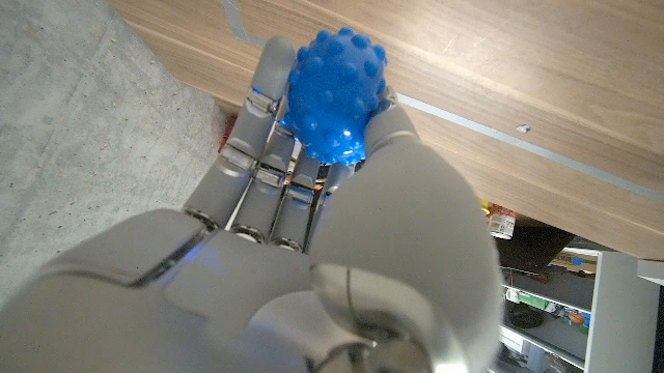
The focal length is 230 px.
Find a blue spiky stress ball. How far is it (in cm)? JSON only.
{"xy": [337, 81], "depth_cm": 10.2}
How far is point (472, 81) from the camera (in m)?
0.271
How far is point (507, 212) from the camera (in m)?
0.709
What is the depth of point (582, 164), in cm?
34.1
